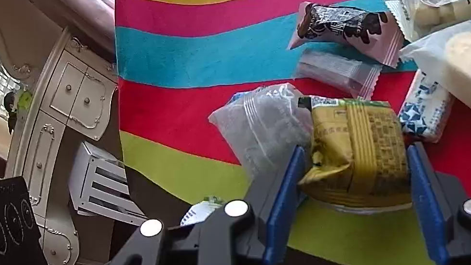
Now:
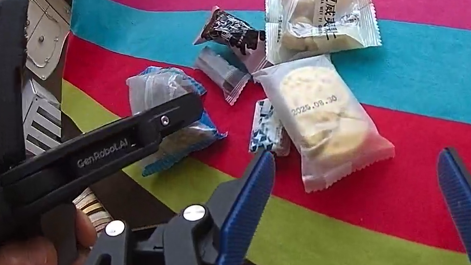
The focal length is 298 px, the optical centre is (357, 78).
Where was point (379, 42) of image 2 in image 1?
out of view
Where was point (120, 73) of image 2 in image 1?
[190, 109]
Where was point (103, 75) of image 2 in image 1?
[168, 116]
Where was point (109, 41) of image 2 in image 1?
[165, 80]
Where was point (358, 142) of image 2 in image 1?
out of view
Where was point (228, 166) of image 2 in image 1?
hidden
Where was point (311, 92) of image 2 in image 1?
out of view
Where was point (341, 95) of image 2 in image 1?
out of view
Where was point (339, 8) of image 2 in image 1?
out of view
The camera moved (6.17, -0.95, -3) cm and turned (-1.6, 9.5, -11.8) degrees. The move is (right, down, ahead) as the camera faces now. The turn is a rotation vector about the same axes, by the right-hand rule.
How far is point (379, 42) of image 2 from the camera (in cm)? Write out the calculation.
Same point in image 1: out of view, so can't triangulate
Depth ≈ 18.8 cm
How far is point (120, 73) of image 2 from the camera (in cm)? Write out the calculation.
Same point in image 1: (190, 109)
Lens distortion: too large to triangulate
Depth ≈ 26.5 cm
